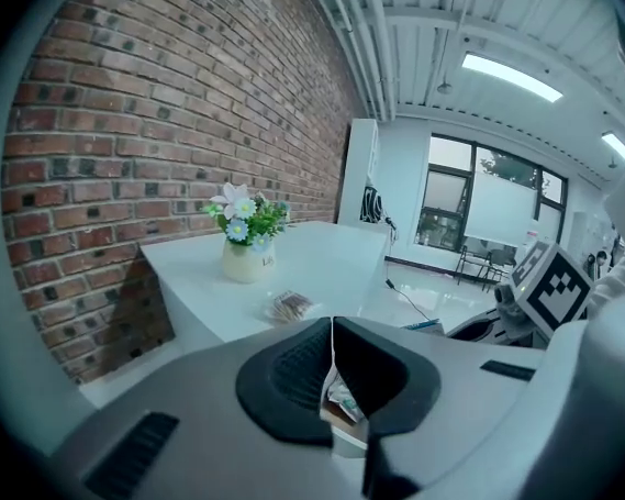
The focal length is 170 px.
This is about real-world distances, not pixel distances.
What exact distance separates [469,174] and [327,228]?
10.137ft

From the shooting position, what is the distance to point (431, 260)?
100.56 inches

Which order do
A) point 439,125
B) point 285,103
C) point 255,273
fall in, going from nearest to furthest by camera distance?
point 255,273, point 285,103, point 439,125

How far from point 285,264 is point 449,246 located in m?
3.298

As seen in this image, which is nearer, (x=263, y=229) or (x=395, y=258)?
(x=263, y=229)

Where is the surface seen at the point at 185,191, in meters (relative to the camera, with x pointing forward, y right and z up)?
(0.476, -0.435, 0.189)

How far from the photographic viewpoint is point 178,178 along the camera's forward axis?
0.440 metres

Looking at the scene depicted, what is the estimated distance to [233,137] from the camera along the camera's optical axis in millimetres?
562

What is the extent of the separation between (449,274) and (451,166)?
1.949m

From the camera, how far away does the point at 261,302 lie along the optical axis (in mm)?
277

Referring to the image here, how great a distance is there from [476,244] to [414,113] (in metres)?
2.564

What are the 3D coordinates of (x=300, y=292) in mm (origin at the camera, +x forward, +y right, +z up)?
(322, -24, -84)

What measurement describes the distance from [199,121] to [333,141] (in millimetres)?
1233

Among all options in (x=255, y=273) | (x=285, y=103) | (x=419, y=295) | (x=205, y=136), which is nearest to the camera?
(x=255, y=273)

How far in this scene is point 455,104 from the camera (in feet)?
4.971

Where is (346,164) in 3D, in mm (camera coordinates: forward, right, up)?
(1799, 394, 1019)

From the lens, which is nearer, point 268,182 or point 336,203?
point 268,182

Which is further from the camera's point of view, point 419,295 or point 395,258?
point 395,258

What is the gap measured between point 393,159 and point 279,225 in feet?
9.637

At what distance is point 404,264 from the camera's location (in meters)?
2.709

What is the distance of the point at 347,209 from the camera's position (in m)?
1.742

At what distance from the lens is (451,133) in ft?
6.299

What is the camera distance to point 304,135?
0.966m
